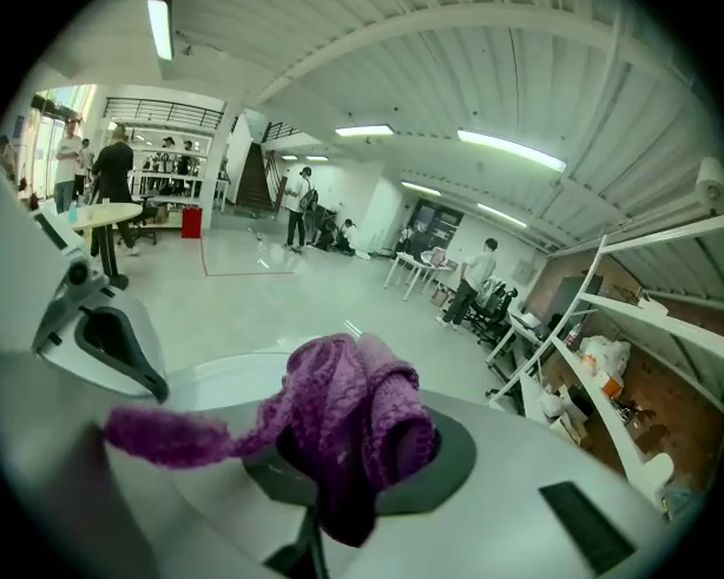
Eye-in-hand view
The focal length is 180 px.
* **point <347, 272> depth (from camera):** 365.7 cm
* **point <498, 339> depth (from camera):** 292.8 cm
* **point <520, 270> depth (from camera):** 435.7 cm
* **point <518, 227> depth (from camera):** 395.9 cm
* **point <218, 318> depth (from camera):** 139.1 cm
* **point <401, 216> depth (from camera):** 599.4 cm
